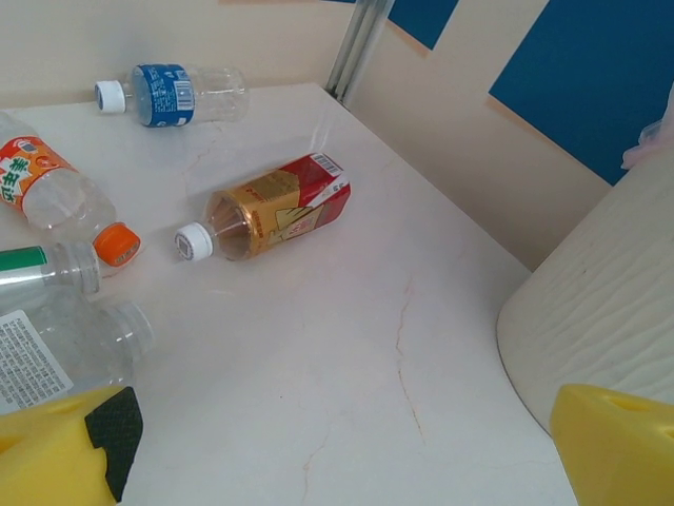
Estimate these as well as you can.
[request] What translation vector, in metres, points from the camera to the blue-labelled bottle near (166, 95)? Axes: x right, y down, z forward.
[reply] (-0.180, -0.165, 0.433)
